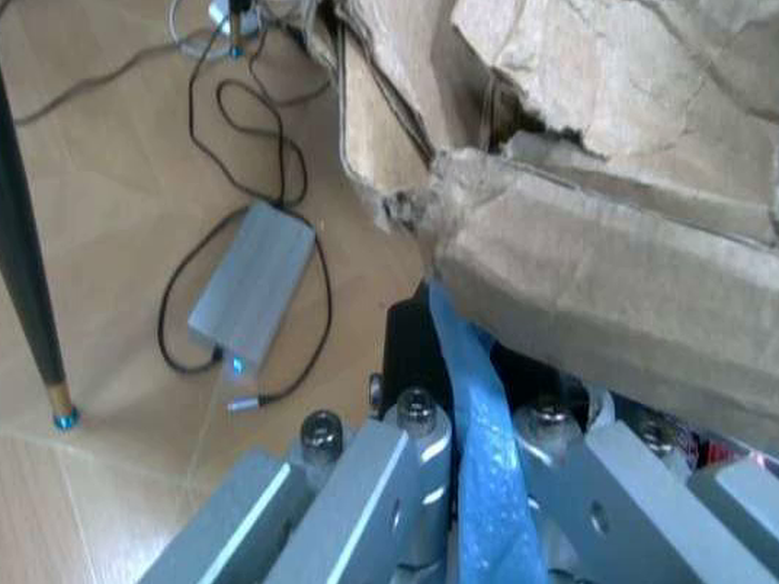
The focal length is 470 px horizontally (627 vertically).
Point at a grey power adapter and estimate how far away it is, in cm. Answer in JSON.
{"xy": [250, 289], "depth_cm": 87.5}
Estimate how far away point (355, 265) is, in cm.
100.0
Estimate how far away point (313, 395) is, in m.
0.864
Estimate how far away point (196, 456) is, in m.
0.769
